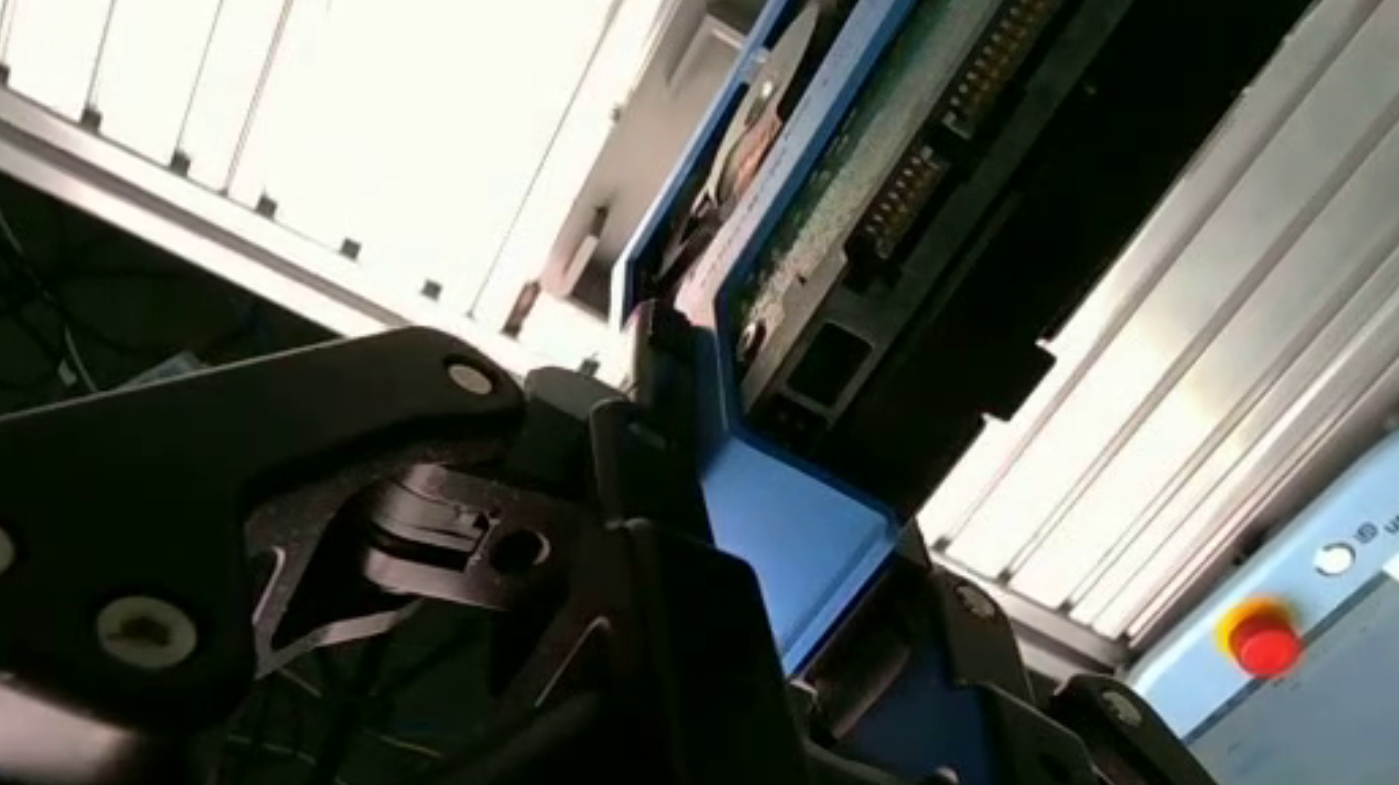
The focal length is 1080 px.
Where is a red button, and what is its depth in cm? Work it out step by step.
Location: (1261, 642)
Edge pixels: (1247, 617), (1283, 672)
Size in pixels = sqrt((1283 - 1247)^2 + (672 - 617)^2) = 66 px
True size: about 3.0 cm
Depth = focal length * true size / size in pixels = 1080 * 3.0 / 66 = 49.1 cm
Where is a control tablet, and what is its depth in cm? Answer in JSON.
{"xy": [1397, 691], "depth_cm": 53.6}
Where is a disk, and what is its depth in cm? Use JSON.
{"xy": [952, 80], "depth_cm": 11.6}
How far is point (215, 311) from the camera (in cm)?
138.2
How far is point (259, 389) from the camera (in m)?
0.09
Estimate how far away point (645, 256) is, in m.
0.23
